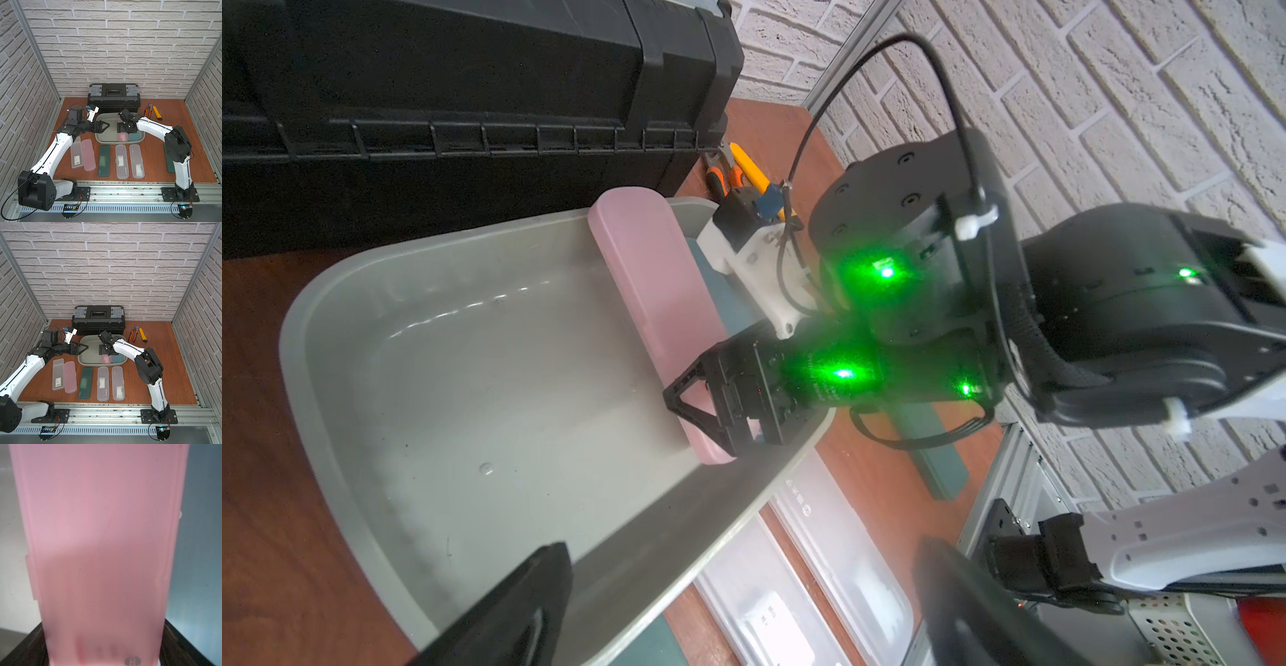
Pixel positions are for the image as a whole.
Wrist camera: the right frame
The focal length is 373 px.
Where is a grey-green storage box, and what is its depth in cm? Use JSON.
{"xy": [366, 345], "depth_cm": 23.0}
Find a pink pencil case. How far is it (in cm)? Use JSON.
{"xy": [647, 276], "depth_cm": 29.4}
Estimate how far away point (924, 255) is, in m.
0.149
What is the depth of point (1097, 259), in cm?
15.1
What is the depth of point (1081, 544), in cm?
40.8
